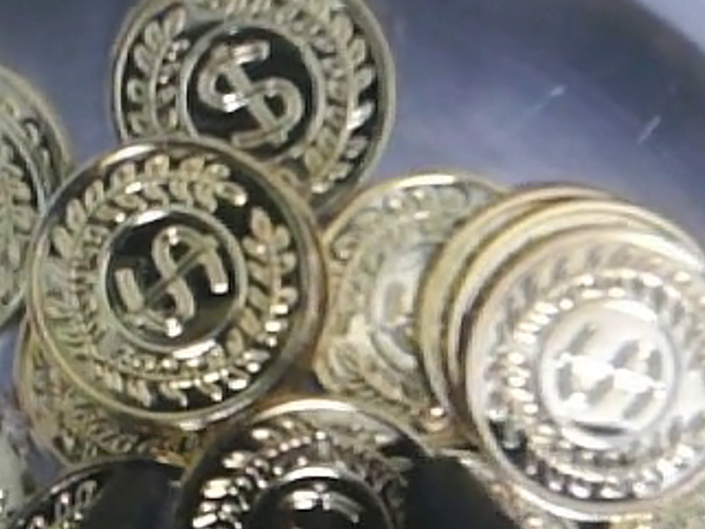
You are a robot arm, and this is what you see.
The gold coin at (310, 516) is how far from the camera?
4.8 inches
nearer the camera? the point at (341, 170) or the point at (130, 510)
the point at (130, 510)
Could you estimate how far the point at (315, 446) is from the camera?
4.8 inches
The point at (216, 264) — depth?
4.9 inches
What's the depth of the point at (238, 411) in this frame?
4.9 inches
What's the distance to the point at (62, 363) from the camera position?
4.8 inches
Is the point at (684, 5) less than 10 inches from the camera?
yes
Report the point-to-point distance between the point at (216, 264) and the gold coin at (310, 516).
1.2 inches
